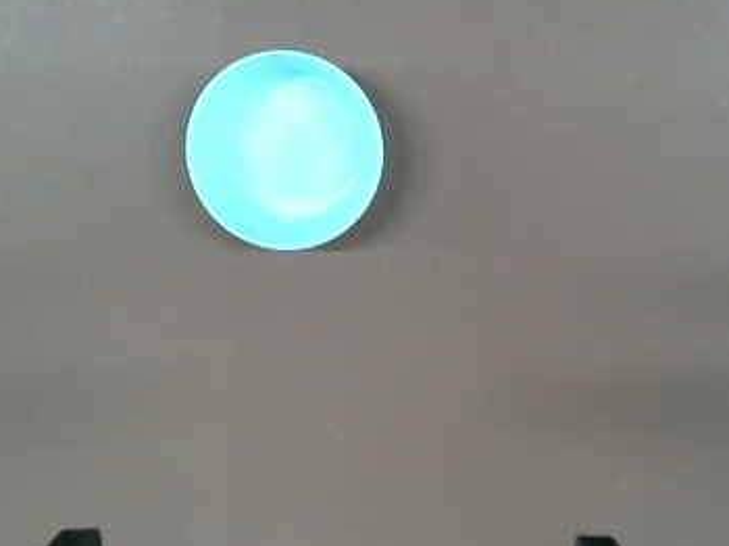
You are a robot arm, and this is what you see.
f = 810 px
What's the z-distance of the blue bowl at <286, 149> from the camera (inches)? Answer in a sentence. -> The blue bowl at <286, 149> has a depth from the camera of 20.7 inches.
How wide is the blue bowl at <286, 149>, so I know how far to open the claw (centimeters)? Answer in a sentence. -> The span of the blue bowl at <286, 149> from edge to edge is 12.1 centimeters.
